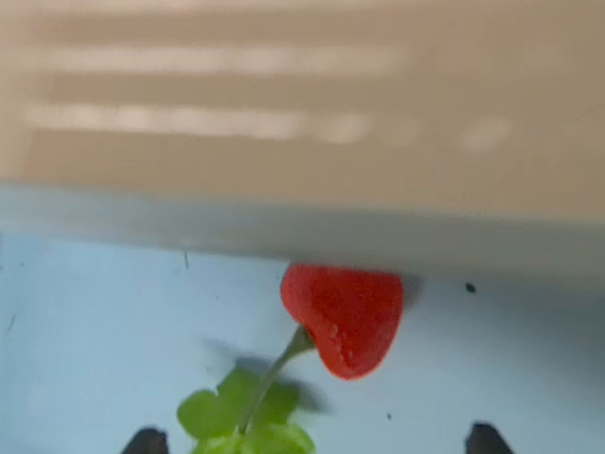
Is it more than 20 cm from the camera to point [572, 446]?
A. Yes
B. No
B
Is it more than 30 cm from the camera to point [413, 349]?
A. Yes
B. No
B
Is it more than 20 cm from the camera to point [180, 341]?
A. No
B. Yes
A
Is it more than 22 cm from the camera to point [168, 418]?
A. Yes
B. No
B
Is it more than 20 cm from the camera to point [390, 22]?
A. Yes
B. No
B
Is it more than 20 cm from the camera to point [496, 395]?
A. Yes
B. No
B
